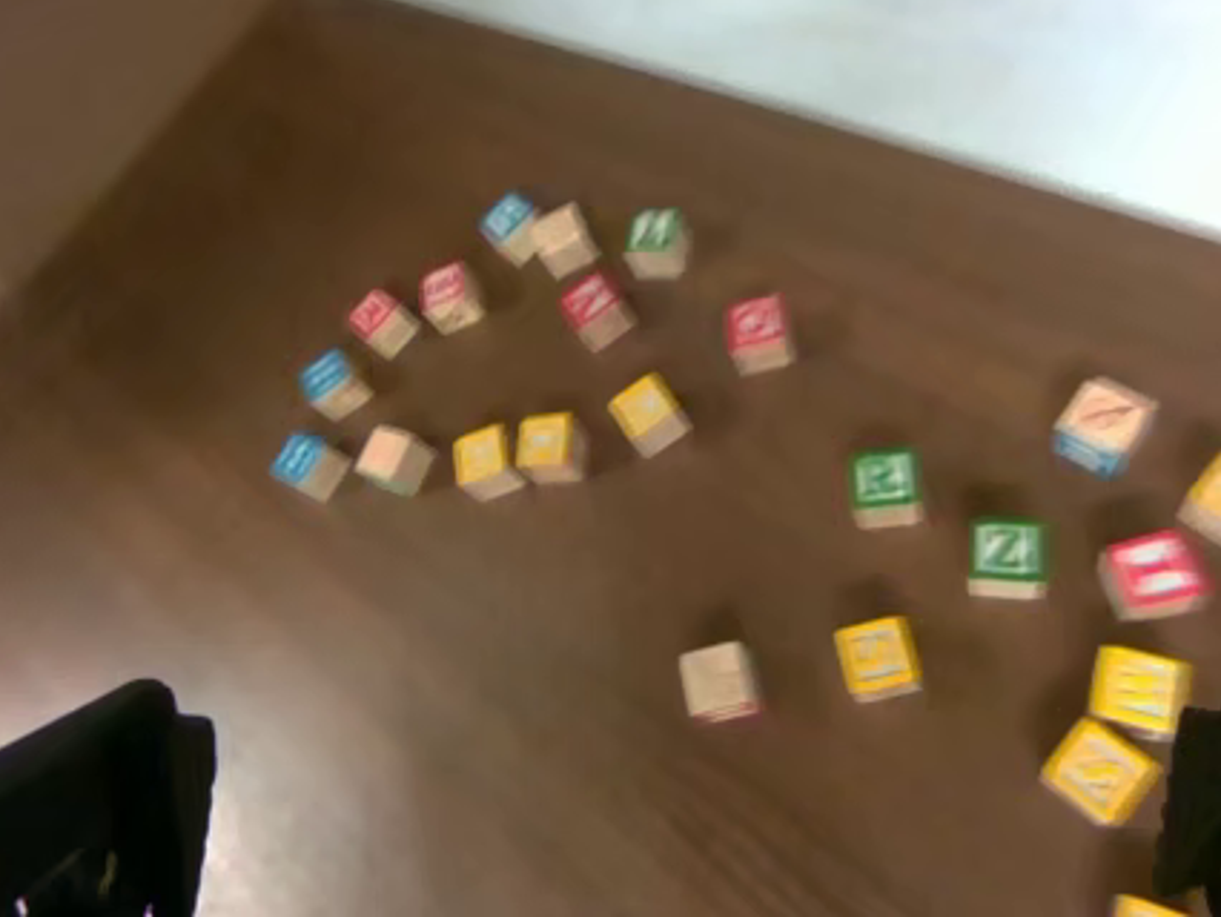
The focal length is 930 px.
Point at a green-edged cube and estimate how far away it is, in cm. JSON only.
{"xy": [887, 471], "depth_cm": 47.2}
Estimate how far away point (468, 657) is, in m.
0.537
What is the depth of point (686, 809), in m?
0.461
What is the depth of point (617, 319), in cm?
59.2
